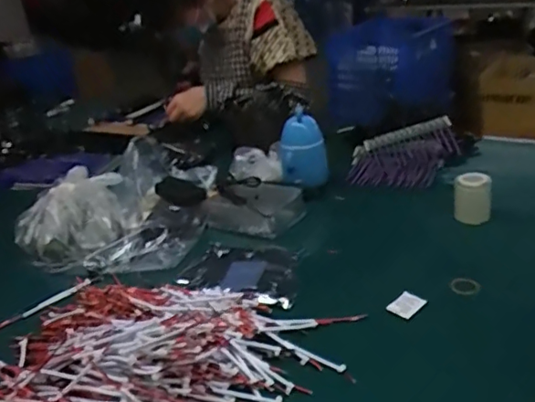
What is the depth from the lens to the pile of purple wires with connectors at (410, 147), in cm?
103.6
